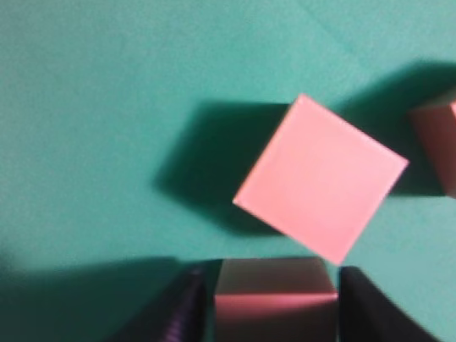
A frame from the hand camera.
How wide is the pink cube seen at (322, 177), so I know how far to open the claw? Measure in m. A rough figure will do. Around 0.03 metres.
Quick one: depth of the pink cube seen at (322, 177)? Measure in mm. Around 99 millimetres.
